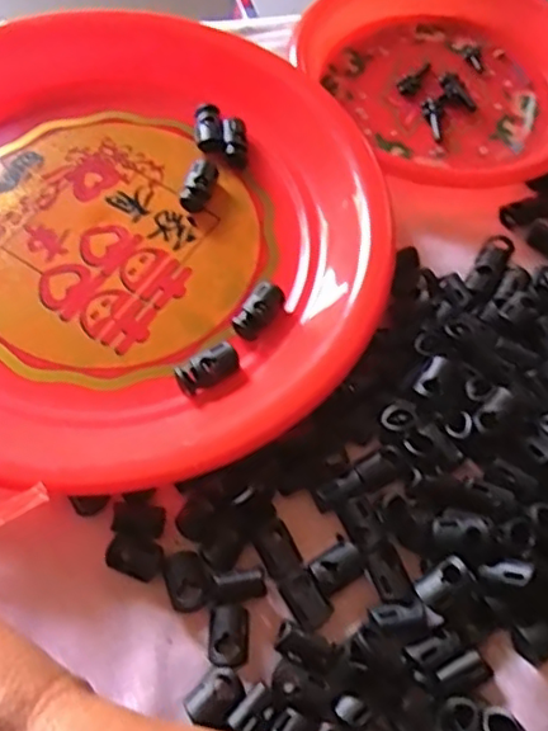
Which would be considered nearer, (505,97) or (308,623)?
(308,623)

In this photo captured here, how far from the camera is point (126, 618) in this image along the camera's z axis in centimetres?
26.1

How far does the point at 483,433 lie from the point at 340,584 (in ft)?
0.27

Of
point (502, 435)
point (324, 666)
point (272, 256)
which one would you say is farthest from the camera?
point (272, 256)

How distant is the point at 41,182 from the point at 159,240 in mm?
68

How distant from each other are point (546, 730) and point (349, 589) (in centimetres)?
7.7

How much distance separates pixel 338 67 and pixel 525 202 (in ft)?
0.43

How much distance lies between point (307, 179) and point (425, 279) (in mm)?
77

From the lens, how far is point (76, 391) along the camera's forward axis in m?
0.29

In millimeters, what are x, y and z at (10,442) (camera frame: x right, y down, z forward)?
(-100, 29, 266)

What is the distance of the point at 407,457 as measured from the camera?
0.950 ft

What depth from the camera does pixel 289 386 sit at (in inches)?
11.26

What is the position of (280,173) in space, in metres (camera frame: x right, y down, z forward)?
(0.004, -0.098, 0.355)

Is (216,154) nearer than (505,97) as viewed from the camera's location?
Yes

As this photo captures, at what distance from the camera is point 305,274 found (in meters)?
0.33

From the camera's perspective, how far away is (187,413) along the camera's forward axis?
0.29 m

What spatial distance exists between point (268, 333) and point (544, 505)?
12.8 centimetres

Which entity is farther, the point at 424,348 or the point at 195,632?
the point at 424,348

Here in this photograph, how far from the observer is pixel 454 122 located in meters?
0.39

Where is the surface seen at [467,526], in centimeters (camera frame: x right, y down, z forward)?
(7.1, 5.8, 27.3)

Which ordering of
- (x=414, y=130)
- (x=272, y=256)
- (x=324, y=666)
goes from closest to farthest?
1. (x=324, y=666)
2. (x=272, y=256)
3. (x=414, y=130)

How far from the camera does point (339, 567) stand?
273 millimetres

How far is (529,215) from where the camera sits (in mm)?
363
